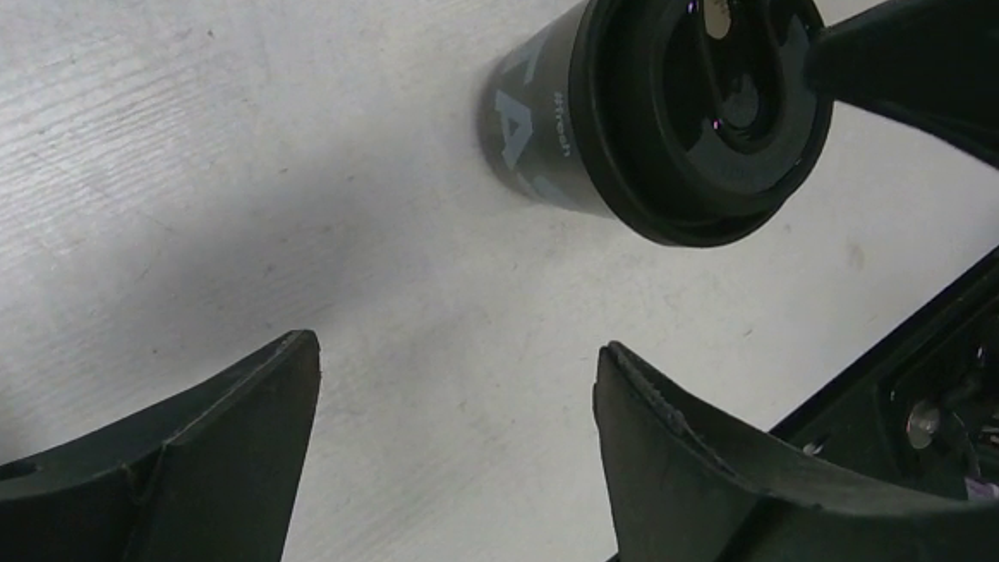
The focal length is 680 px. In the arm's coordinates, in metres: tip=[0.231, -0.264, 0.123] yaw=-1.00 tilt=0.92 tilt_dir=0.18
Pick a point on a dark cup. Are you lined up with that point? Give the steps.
Dark cup: at (658, 110)
Where the gripper would land if lowered vertically: (334, 305)
Error right in the picture ≈ 0.051 m
Error up in the picture ≈ 0.057 m
Picture right, in the arm's axes = (cos(yaw), sin(yaw)) = (cos(-1.00), sin(-1.00)) = (0.540, -0.841)
Picture up, in the arm's axes = (-sin(yaw), cos(yaw)) = (0.841, 0.540)
Move = error right × picture right + error up × picture up = 0.051 × (0.540, -0.841) + 0.057 × (0.841, 0.540) = (0.075, -0.012) m
New position = tip + move = (0.231, -0.264) + (0.075, -0.012) = (0.306, -0.276) m
Distance to move = √(0.075² + (-0.012)²) = 0.076 m
Lined up (within 0.02 m)? 0.076 ≥ 0.02, so no
